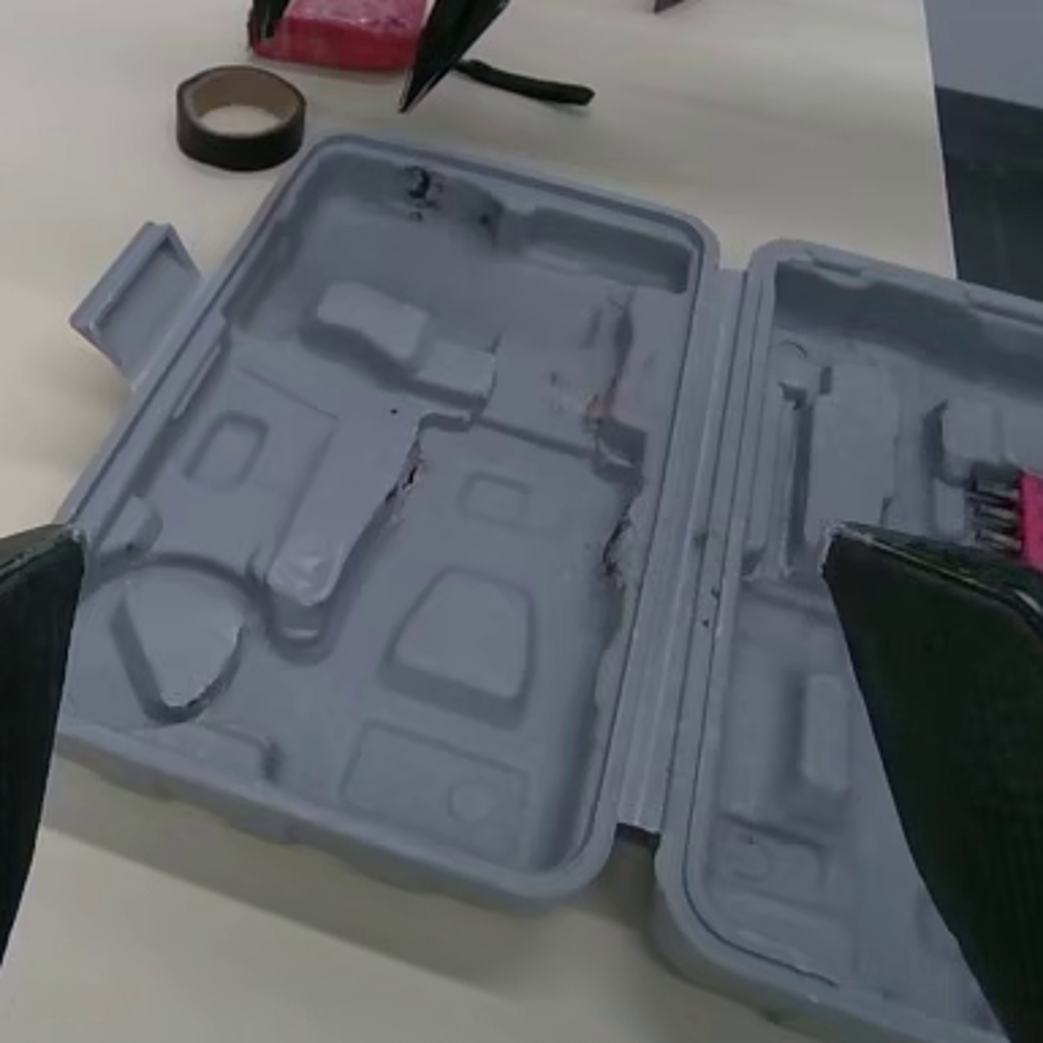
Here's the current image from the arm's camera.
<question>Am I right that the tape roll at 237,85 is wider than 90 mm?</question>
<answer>No.</answer>
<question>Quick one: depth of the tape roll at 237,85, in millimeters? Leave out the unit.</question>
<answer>358</answer>
